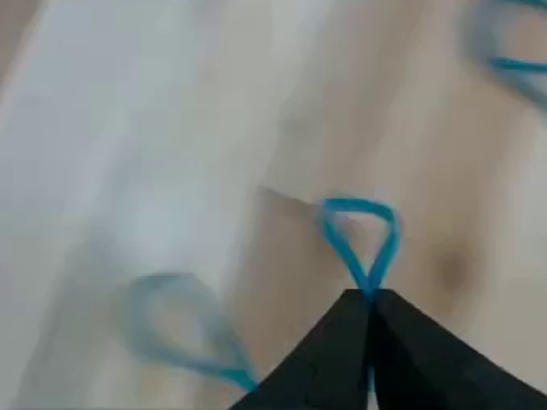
nearer the camera? the point at (428,357) or the point at (376,47)
(a) the point at (428,357) (b) the point at (376,47)
Answer: a
Based on this photo, what's the distance between the point at (494,365) and the point at (363,338) (m)?
Answer: 0.020 m
So how far away from us is the point at (313,259) in this picture?
(a) 0.080 m (b) 0.118 m (c) 0.176 m (d) 0.261 m
Answer: c
Give me the range from the camera to the point at (494,365).
(a) 0.032 m (b) 0.069 m
Answer: b
